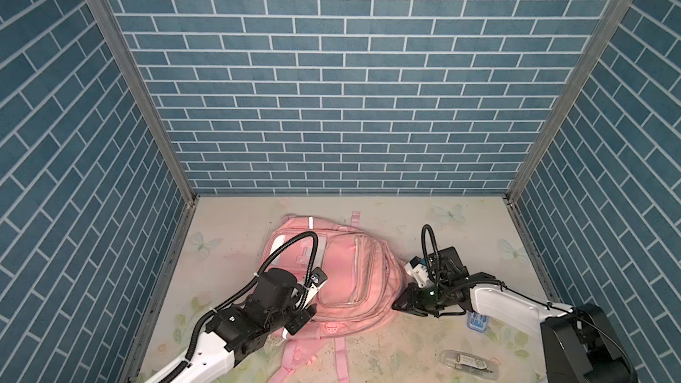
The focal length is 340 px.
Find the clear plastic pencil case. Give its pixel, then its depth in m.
(485, 368), 0.837 m
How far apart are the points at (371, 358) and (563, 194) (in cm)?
73.9
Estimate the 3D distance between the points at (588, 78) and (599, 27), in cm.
12.3
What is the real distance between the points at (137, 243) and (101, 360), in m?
0.30
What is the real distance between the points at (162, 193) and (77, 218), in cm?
37.5
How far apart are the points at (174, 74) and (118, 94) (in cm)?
14.9
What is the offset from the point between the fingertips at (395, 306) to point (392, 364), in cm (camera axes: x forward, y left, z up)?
-3.6, 1.2, -13.9
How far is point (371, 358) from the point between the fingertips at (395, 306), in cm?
14.6
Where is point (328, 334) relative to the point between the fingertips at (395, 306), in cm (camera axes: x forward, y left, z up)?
-2.5, 17.7, -6.6
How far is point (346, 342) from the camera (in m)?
0.89
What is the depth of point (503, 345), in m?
0.90
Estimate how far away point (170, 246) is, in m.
1.14
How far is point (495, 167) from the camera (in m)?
1.19
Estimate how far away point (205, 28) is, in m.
0.84
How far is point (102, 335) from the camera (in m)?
0.81
